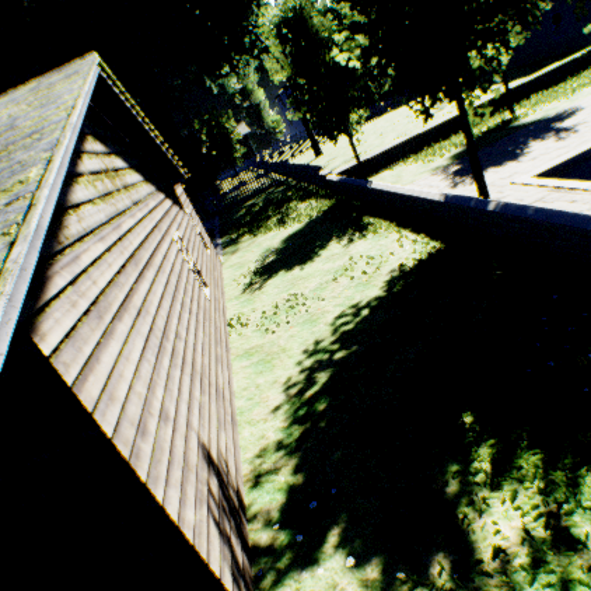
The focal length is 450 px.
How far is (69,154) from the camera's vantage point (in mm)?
3608

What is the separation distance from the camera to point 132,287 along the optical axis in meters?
5.30

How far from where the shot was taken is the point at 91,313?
387 cm

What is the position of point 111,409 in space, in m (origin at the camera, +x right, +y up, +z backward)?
(-1.37, -0.86, -3.34)

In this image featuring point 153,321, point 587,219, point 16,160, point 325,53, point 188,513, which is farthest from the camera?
point 325,53

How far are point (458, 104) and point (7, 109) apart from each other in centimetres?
849

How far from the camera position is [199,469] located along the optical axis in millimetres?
4451

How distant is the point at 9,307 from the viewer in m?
1.81

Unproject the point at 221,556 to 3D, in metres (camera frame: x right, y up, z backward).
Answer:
(-0.66, -2.35, -3.92)

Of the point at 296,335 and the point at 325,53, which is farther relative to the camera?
the point at 325,53

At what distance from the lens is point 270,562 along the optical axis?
4457mm

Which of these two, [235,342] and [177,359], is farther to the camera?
[235,342]

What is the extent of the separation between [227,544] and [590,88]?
2079 centimetres

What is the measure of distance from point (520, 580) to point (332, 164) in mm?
29302

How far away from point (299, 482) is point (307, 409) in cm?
140

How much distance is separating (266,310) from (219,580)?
302 inches

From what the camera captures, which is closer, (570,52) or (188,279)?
(188,279)

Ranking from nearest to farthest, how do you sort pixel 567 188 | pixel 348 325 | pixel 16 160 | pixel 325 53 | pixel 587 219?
1. pixel 16 160
2. pixel 587 219
3. pixel 348 325
4. pixel 567 188
5. pixel 325 53

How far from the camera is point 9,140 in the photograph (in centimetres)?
384

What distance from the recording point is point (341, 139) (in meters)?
44.9

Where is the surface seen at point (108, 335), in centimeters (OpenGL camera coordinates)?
(-164, -36, -397)

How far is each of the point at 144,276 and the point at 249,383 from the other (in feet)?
9.75

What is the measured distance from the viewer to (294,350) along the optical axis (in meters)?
8.46
